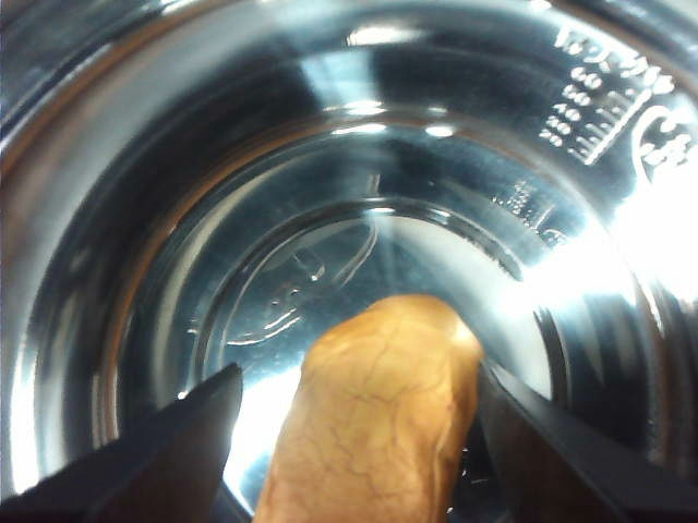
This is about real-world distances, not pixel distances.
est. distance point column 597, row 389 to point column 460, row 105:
0.100 m
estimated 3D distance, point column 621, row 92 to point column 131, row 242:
0.152 m
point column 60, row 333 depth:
0.155 m
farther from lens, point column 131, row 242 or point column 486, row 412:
Point column 131, row 242
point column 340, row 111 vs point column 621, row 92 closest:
Point column 621, row 92
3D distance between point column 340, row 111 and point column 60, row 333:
0.114 m
